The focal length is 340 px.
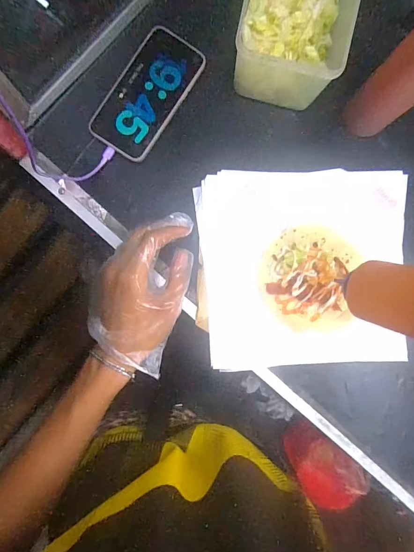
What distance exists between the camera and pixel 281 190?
0.459 meters

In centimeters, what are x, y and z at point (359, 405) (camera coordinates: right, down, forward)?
(20.5, 17.4, 46.5)

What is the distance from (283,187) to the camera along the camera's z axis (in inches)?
18.07

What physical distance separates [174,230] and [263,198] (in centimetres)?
15.6

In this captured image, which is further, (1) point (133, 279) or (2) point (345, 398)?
(2) point (345, 398)

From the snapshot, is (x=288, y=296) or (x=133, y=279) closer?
(x=133, y=279)

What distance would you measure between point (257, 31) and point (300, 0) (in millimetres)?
73

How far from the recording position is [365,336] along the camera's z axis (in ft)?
1.479

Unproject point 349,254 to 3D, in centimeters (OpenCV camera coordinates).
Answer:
(19.0, -2.8, 46.0)

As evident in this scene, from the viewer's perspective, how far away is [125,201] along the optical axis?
0.456 m

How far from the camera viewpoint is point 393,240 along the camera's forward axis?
1.520ft

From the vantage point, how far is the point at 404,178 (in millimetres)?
456

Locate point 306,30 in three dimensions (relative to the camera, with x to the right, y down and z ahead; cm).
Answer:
(12.5, -30.6, 43.0)

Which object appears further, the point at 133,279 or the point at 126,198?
the point at 126,198

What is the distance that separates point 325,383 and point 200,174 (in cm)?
33.4

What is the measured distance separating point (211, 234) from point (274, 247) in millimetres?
85

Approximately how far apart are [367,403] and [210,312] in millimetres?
246

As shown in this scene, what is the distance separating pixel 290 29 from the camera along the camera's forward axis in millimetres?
428

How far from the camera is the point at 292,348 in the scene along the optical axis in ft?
1.483

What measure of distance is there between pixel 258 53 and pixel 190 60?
9.7 centimetres

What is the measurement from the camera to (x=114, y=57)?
0.448m
